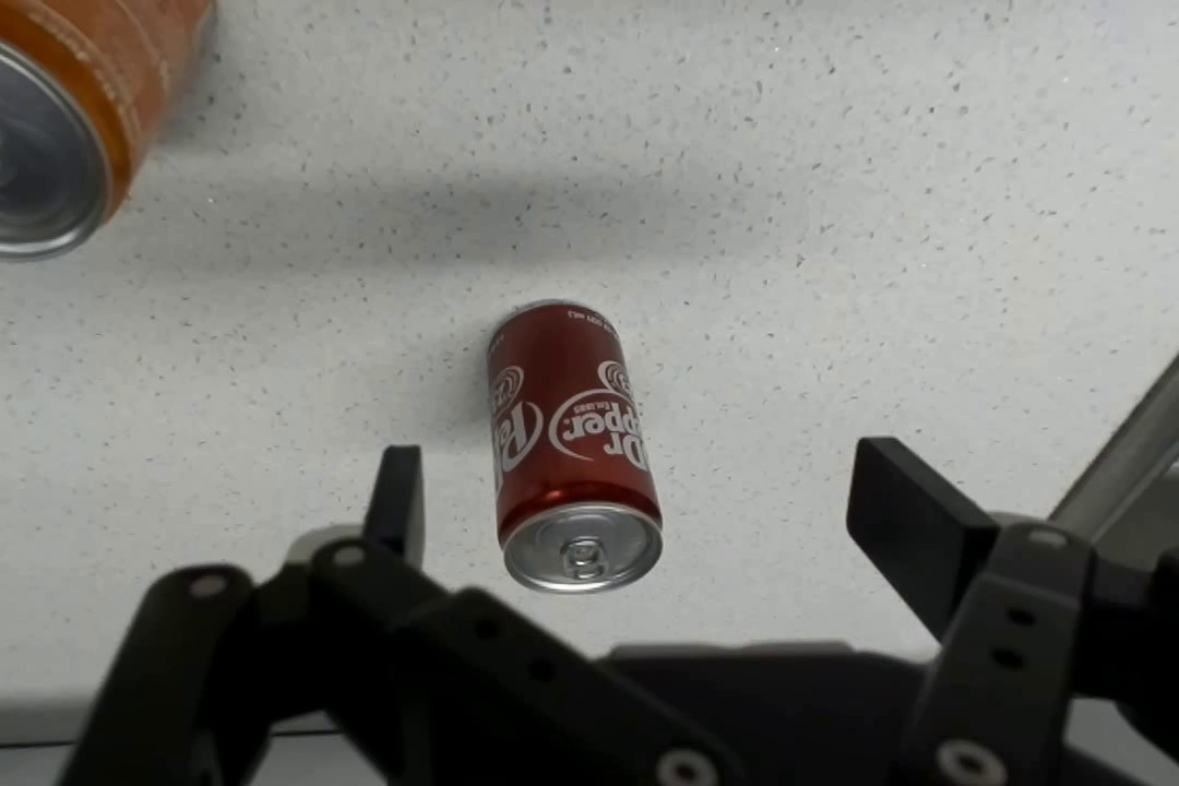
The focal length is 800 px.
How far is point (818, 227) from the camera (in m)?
0.31
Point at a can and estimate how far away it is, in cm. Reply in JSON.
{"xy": [574, 484], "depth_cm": 25.9}
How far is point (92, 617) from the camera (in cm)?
47.8
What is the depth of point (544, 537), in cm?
26.6
